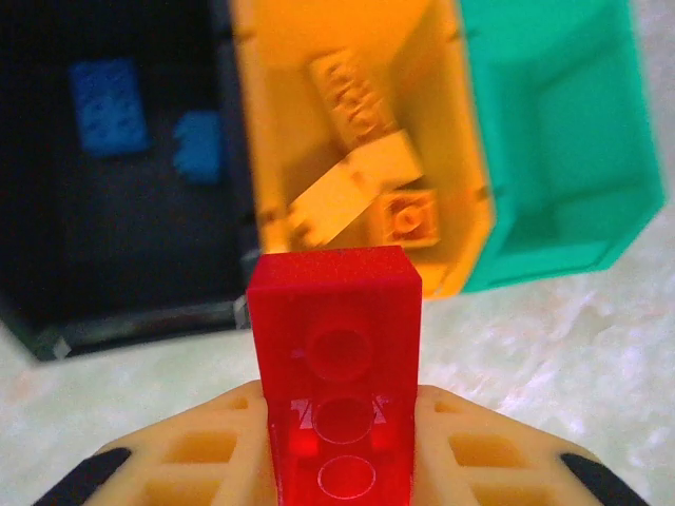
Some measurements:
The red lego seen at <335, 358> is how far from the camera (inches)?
3.0
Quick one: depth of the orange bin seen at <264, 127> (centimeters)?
19.6
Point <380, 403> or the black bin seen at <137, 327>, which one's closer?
point <380, 403>
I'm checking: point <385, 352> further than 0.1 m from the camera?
No
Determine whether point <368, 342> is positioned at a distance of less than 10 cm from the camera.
Yes
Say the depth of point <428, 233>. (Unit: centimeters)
25.1
